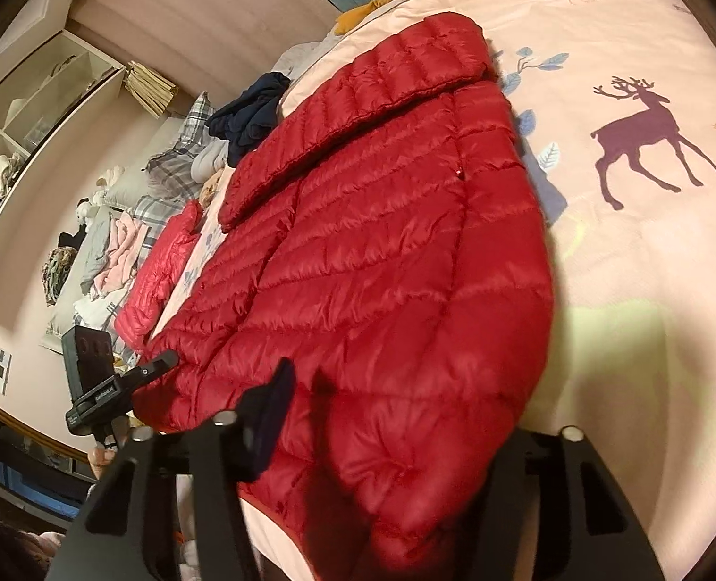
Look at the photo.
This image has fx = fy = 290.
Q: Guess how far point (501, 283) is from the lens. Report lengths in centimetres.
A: about 9.0 cm
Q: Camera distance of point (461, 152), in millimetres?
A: about 142 mm
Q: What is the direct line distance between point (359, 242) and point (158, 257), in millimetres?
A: about 817 mm
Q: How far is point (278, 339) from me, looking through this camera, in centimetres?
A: about 16.2 cm
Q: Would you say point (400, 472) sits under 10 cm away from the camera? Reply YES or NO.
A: YES
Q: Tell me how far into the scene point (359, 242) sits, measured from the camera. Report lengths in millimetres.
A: about 167 mm
